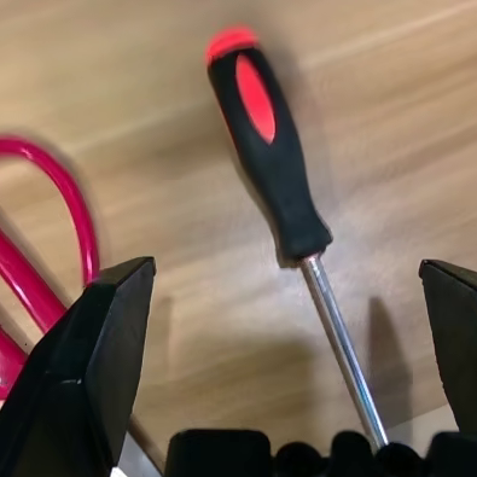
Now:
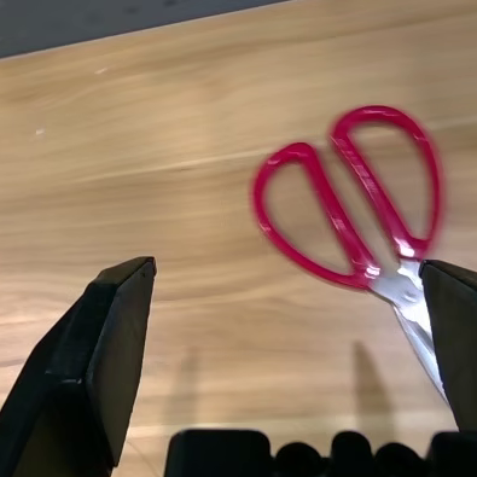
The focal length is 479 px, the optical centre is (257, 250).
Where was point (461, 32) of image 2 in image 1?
[84, 14]
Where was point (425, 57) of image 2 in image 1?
[45, 56]
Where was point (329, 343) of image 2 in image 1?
out of view
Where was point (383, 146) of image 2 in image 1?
[10, 191]
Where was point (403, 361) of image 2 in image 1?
out of view
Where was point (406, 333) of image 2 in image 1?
hidden
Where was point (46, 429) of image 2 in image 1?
on the gripper
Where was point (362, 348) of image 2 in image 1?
hidden
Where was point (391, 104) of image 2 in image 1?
[12, 130]
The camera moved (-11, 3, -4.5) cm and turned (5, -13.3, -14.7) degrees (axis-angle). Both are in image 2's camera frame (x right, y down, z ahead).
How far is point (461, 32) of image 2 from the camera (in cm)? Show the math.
Same point in image 1: (84, 14)
Lens distortion: small
Corrected for the turn = (84, 14) rotated by (-5, 13.3, 14.7) degrees = (259, 52)
Parallax in x = 259 − 461 = -202 px
Pixels from centre = 259 − 257 = 2 px
Depth = (focal length × move right − pixels from centre × move ahead) / parallax = (479 × (-11) − 2 × (-4.5)) / (-202) = (-5269 − (-9)) / (-202) = -5260 / (-202) = 26.0 cm
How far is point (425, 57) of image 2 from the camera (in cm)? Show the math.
Same point in image 1: (45, 56)
Lens distortion: small
Corrected for the turn = (45, 56) rotated by (-5, 13.3, 14.7) degrees = (216, 83)
Parallax in x = 216 − 425 = -209 px
Pixels from centre = 216 − 257 = -41 px
Depth = (focal length × move right − pixels from centre × move ahead) / parallax = (479 × (-11) − (-41) × (-4.5)) / (-209) = (-5269 − 184.5) / (-209) = -5453.5 / (-209) = 26.1 cm
